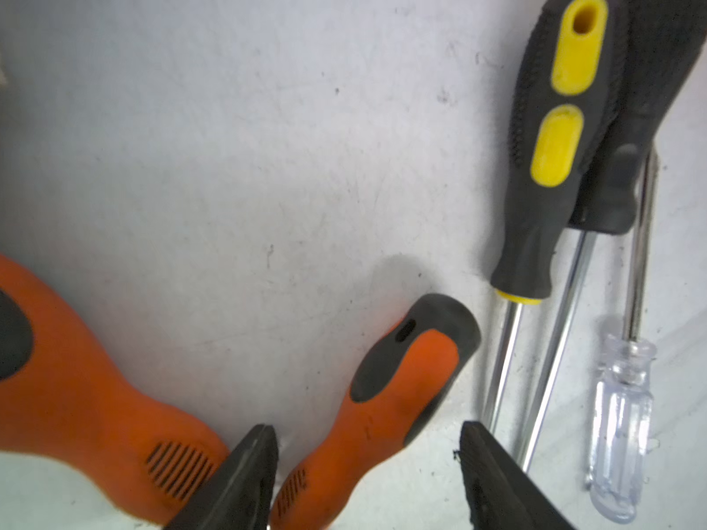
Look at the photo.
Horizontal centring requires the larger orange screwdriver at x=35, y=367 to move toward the right.
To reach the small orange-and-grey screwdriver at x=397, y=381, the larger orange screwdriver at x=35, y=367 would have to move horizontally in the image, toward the right.
